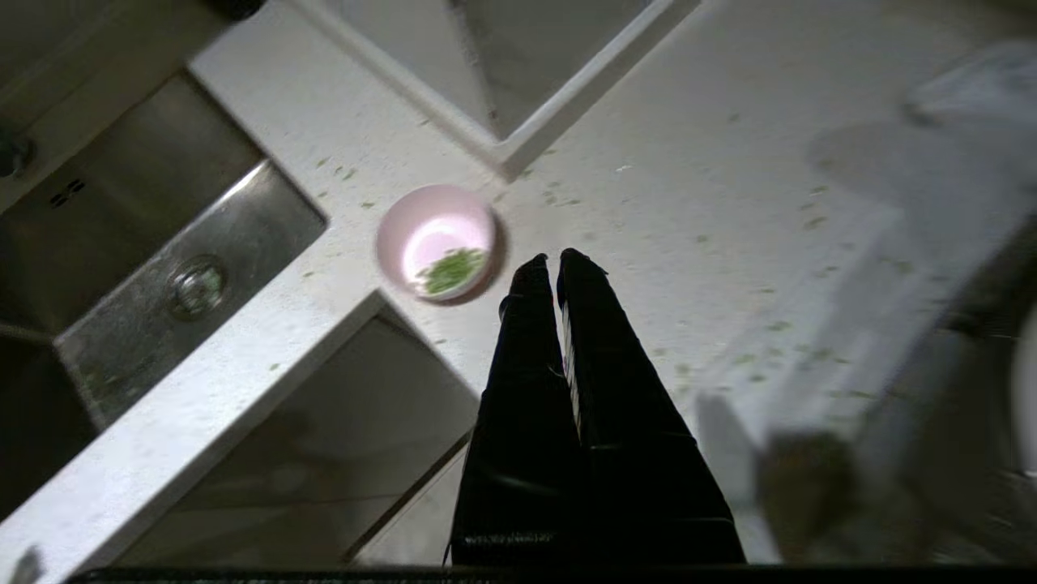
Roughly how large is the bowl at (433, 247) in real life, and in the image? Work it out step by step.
Physical size ≈ 11.5 cm
Edges: (420, 296), (450, 185)
Size in pixels = sqrt((450 - 420)^2 + (296 - 185)^2) = 115 px
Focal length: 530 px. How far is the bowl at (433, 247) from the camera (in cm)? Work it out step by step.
Distance from the camera = focal length * physical size / size in pixels = 530 * 11.5 / 115 = 53.0 cm
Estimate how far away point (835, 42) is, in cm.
54.1
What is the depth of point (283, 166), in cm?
62.1
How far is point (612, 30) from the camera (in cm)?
53.5
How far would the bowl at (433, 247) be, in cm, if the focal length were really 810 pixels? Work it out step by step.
Distance from the camera = focal length * physical size / size in pixels = 810 * 11.5 / 115 = 81.0 cm
